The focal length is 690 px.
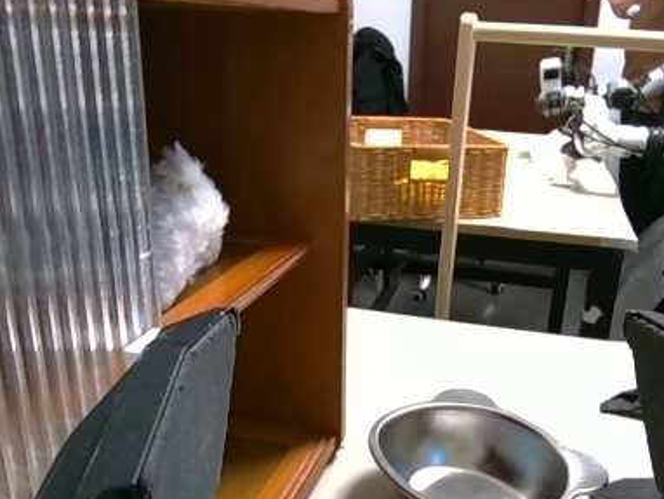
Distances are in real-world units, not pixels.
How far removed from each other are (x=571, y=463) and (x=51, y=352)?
33.9 centimetres

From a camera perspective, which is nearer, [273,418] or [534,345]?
[273,418]

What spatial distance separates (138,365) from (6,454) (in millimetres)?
147

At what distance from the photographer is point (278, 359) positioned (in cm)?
50.3

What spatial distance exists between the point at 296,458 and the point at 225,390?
40.4 cm

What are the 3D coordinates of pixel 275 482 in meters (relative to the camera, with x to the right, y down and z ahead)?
(-0.038, 0.157, 0.457)

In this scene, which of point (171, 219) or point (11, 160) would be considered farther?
point (171, 219)

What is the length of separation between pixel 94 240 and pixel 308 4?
20.2 centimetres

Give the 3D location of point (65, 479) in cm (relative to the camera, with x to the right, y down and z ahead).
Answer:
(-2.7, 2.4, 7.1)

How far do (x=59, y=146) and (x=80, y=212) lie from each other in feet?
0.072

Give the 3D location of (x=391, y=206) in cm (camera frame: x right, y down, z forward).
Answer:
(10.9, -7.7, 123.6)

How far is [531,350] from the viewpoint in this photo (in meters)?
0.701

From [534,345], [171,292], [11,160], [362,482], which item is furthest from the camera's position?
[534,345]

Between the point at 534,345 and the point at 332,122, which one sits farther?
the point at 534,345

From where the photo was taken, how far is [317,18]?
1.409ft

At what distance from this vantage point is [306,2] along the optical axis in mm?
375

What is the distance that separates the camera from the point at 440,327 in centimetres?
75.8

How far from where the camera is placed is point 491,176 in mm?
1224

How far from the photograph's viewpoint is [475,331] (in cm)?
75.2

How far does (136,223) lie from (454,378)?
1.469 ft

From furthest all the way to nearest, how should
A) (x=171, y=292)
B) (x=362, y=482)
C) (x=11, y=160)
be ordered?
(x=362, y=482) → (x=171, y=292) → (x=11, y=160)

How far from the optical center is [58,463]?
7.3 cm

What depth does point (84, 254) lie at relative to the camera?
0.759ft
